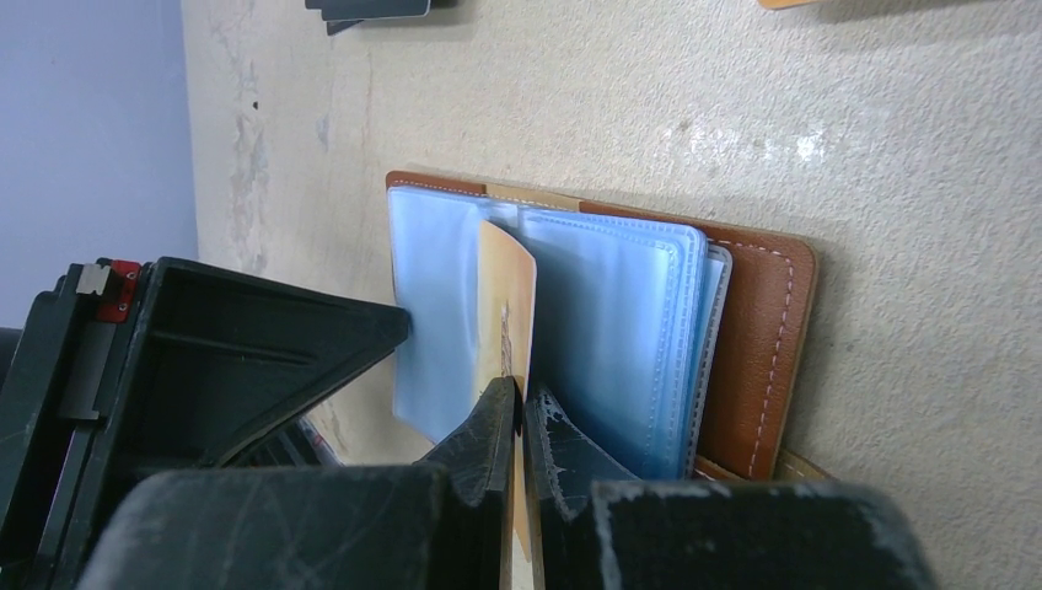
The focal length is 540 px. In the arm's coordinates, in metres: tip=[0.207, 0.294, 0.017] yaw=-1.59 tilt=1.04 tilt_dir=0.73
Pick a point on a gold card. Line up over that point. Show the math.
Gold card: at (506, 306)
Where the gripper would land: (560, 387)
Gap right in the image ≈ -0.005 m
Gap up in the image ≈ 0.024 m
Image right, in the arm's axes = (cos(yaw), sin(yaw)) = (cos(-1.59), sin(-1.59)) = (-0.019, -1.000)
Image up, in the arm's axes = (-sin(yaw), cos(yaw)) = (1.000, -0.019)
Move = gap right × image right + gap up × image up = -0.005 × (-0.019, -1.000) + 0.024 × (1.000, -0.019) = (0.024, 0.005) m
Target = tip + move = (0.207, 0.294) + (0.024, 0.005) = (0.231, 0.299) m
Distance to move = √(0.024² + 0.005²) = 0.025 m
Lined up before moving (within 0.02 m)? 0.025 ≥ 0.02, so no
